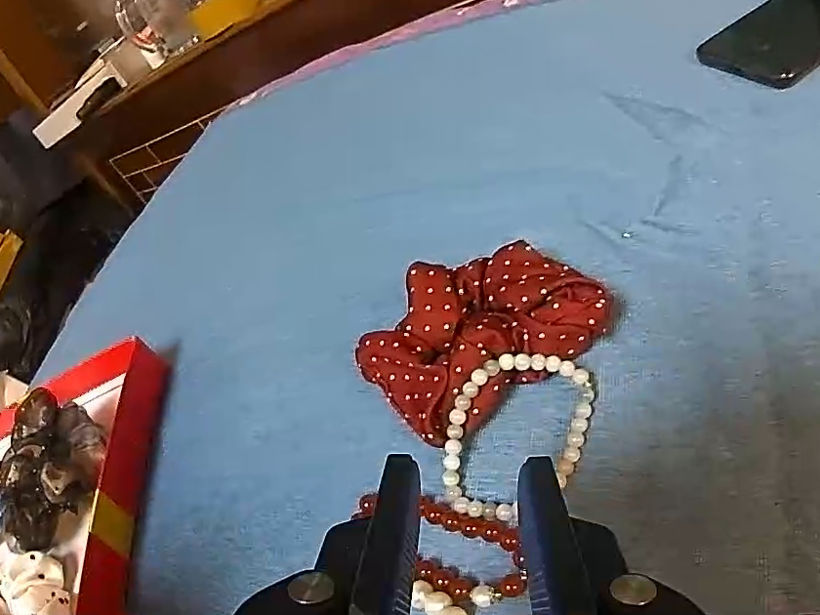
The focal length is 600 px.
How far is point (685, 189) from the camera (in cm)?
26.7
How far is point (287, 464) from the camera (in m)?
0.26
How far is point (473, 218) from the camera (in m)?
0.32
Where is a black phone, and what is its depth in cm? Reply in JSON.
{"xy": [798, 35], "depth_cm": 30.4}
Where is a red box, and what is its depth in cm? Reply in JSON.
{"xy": [134, 426], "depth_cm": 30.3}
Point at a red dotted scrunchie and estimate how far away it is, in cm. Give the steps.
Position in the image: (485, 328)
Endpoints: (378, 388), (566, 264)
Apparent size = √((566 − 378)² + (388 − 264)²) = 225 px
Actual size ≈ 9.0 cm
Distance from the camera = focal length × actual size ÷ apparent size = 600 × 9.0 ÷ 225 = 24.0 cm
